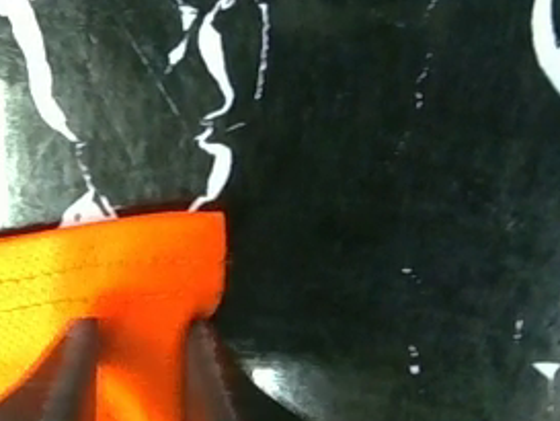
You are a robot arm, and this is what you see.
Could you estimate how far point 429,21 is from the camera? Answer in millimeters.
131 mm
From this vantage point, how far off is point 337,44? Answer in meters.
0.133 m
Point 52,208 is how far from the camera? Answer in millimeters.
145 mm
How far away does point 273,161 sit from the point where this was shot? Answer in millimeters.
140 mm
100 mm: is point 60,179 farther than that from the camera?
Yep
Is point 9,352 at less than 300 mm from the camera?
Yep
